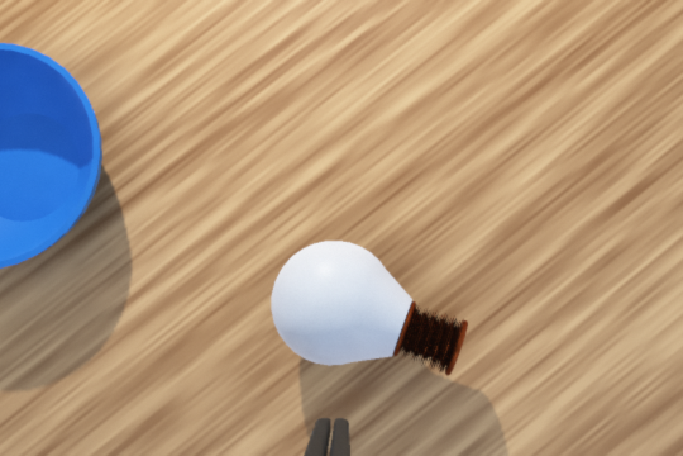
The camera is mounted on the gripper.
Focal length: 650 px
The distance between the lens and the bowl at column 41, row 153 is 32.2cm.
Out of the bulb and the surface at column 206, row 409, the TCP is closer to the bulb.
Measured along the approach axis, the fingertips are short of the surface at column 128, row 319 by 15.1cm.
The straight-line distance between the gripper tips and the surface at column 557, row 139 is 19.9cm.
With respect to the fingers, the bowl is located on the left.
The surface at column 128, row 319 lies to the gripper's left.
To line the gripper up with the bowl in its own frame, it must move 5.7cm up.
